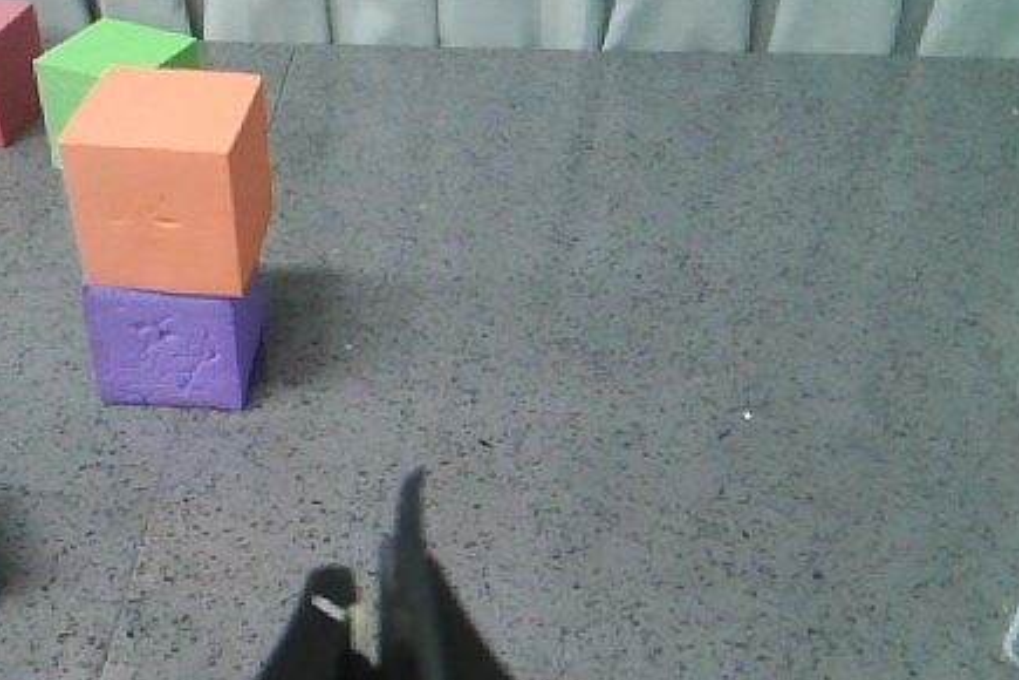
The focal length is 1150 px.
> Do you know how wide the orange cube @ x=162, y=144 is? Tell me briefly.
The orange cube @ x=162, y=144 is approximately 78 mm in width.
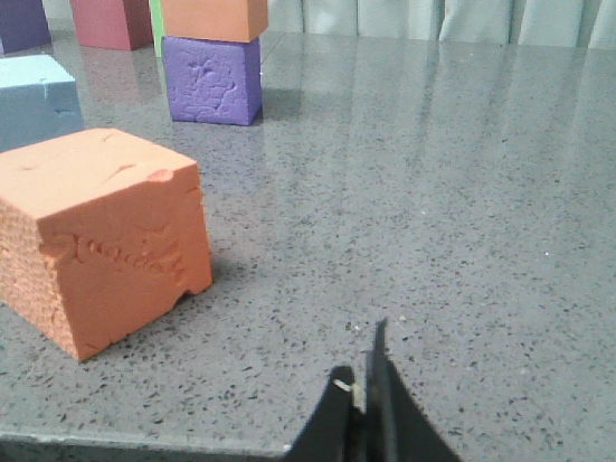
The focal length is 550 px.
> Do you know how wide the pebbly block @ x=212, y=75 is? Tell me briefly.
The pebbly block @ x=212, y=75 is approximately 66 mm in width.
